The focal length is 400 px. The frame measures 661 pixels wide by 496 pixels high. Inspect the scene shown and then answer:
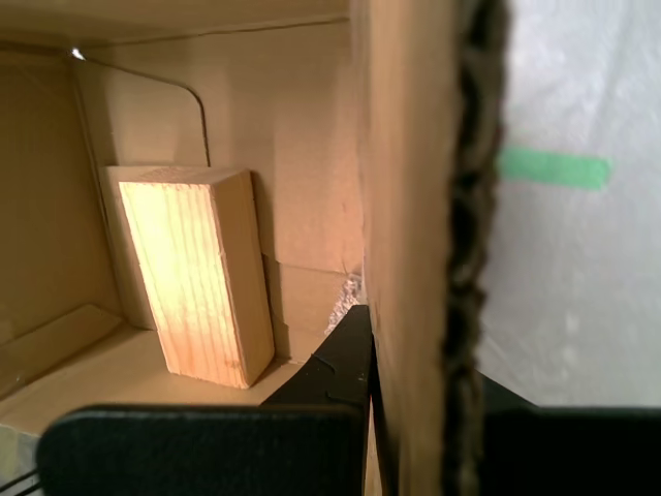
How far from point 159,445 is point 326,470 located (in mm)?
15

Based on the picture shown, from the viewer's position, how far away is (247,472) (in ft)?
0.121

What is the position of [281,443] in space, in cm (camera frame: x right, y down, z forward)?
(-0.5, 1.7, 3.6)

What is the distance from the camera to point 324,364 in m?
0.071

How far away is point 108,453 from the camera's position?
3.6 centimetres

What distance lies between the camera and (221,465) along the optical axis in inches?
1.44

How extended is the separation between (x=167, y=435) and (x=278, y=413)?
1.0cm

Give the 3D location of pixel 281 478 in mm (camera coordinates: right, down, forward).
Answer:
(-5, 21, 37)

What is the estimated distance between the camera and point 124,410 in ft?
0.115

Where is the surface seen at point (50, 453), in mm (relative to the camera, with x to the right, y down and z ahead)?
(-26, 18, 36)

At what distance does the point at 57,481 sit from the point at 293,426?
2.3 centimetres

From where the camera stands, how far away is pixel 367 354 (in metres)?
0.077

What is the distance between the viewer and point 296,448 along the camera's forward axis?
0.118 ft

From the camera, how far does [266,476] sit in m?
0.037

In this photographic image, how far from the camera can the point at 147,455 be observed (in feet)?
0.119
